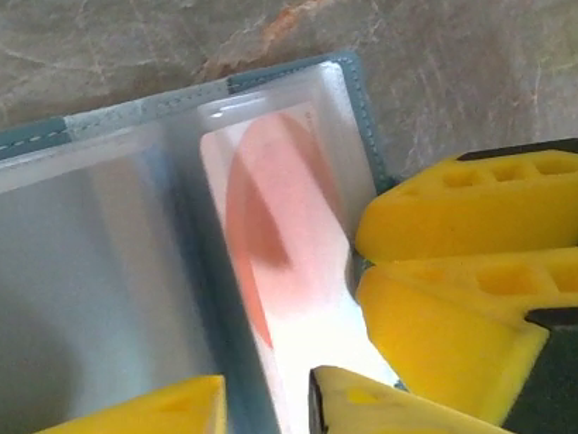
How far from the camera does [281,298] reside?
0.13 meters

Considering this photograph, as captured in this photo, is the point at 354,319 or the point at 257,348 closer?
the point at 257,348

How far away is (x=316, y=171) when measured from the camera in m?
0.15

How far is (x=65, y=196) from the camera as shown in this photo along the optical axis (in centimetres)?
9.7

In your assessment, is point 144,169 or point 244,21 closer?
point 144,169

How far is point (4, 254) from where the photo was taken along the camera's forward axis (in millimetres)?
88

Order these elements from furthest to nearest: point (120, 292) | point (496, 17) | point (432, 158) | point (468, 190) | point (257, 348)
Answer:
1. point (496, 17)
2. point (432, 158)
3. point (468, 190)
4. point (257, 348)
5. point (120, 292)

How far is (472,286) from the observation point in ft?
0.37

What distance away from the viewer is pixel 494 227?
14.7cm

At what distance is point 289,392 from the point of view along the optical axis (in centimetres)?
13.1

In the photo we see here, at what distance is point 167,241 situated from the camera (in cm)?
11.4

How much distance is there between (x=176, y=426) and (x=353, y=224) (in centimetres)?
9.7

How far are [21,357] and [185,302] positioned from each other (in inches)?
1.39

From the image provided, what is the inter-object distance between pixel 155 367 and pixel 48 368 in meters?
0.02

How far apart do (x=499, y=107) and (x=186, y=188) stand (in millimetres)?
214

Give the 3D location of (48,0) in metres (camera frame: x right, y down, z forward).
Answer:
(-0.044, -0.040, 0.097)

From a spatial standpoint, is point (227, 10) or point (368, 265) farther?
point (368, 265)

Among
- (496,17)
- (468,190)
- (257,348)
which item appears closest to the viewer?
(257,348)

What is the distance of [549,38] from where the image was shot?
1.228ft

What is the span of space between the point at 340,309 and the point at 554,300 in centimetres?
5.9

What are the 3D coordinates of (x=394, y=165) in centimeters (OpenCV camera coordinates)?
(3.6, -1.8, 19.2)

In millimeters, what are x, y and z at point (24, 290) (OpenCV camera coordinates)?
(-44, 12, 90)

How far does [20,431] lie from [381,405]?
57 millimetres
